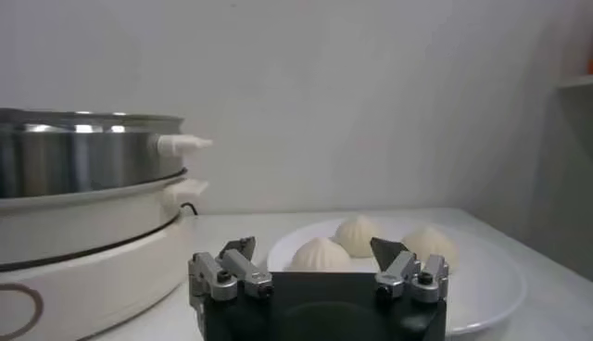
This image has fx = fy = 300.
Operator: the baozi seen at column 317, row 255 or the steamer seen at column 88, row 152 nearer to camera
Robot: The steamer.
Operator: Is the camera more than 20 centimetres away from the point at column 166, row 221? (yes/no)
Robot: Yes.
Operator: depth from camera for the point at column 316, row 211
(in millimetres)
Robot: About 704 millimetres.
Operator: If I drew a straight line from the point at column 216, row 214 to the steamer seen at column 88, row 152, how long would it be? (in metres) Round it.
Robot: About 0.44 metres.
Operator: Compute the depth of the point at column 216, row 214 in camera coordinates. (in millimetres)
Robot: About 690 millimetres.
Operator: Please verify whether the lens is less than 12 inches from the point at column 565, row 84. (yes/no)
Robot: No.
